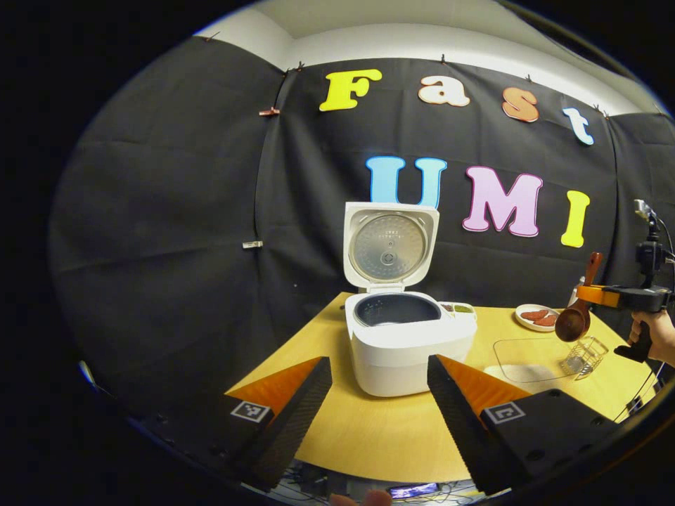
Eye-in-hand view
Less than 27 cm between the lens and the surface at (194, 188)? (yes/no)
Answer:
No
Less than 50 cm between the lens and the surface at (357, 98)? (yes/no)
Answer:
No
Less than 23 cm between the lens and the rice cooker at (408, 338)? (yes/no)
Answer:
No
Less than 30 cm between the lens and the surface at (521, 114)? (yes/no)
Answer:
No
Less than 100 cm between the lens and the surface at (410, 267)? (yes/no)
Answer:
Yes
